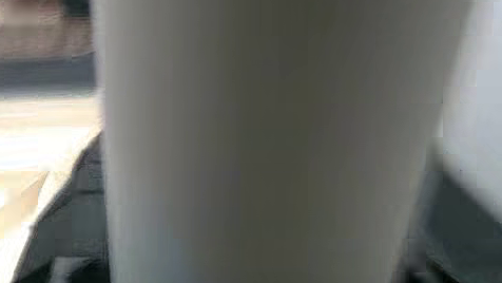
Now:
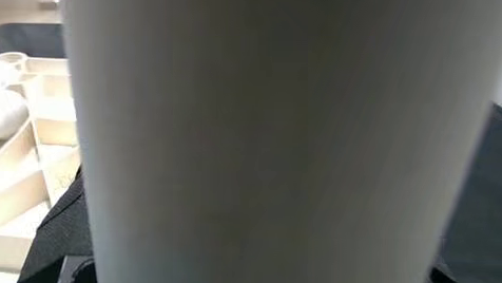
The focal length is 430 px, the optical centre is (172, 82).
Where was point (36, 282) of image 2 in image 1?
on the gripper
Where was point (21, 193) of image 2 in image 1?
out of view
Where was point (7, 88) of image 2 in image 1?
out of view
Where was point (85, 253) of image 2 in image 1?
on the gripper
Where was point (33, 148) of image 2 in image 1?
out of view
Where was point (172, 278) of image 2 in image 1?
out of view
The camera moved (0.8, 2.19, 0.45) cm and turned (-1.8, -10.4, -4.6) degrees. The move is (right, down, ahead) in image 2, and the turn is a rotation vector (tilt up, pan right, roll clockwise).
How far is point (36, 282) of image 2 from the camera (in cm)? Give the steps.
Same point in image 1: it moves with the camera, so can't triangulate
Depth by eye ≈ 6.6 cm
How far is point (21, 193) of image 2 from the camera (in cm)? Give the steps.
Same point in image 1: out of view, so can't triangulate
Depth by eye ≈ 36.7 cm
